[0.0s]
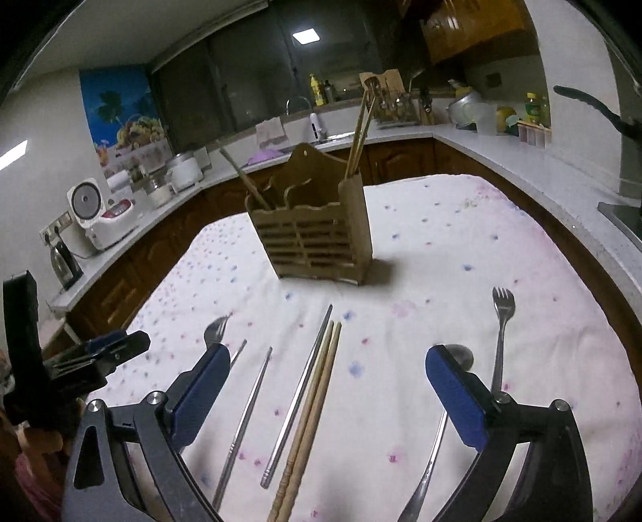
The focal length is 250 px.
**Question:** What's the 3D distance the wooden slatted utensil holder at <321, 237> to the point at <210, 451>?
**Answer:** 0.274m

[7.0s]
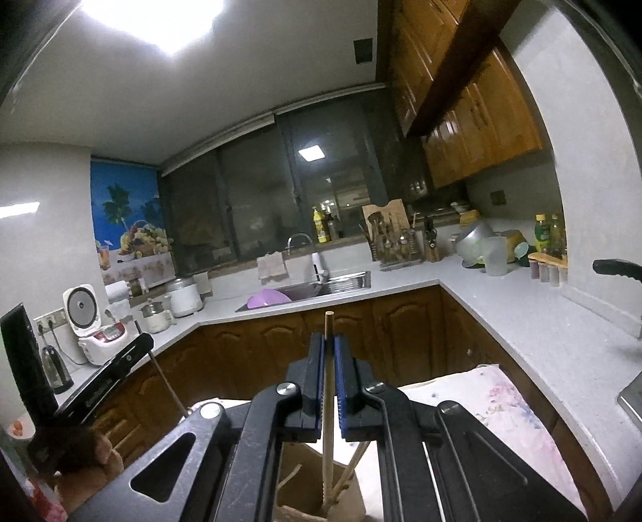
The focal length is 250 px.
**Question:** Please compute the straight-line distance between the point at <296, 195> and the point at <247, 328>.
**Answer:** 1.079m

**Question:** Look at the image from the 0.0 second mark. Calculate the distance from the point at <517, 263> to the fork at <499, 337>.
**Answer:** 0.137m

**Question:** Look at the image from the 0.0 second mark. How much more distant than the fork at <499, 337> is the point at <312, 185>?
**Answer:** 0.117m

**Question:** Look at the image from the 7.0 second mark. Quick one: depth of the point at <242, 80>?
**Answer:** 1.203m

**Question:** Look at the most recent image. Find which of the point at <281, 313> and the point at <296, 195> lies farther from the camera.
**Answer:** the point at <296, 195>

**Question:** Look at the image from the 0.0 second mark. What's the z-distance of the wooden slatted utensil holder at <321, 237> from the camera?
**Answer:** 0.302m

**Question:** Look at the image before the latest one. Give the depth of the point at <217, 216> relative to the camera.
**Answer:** 1.507m

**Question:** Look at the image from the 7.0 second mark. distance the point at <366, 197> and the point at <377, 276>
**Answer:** 0.658m

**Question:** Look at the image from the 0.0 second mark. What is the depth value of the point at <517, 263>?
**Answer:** 0.266m

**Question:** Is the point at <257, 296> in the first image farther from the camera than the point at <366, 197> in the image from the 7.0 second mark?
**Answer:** no

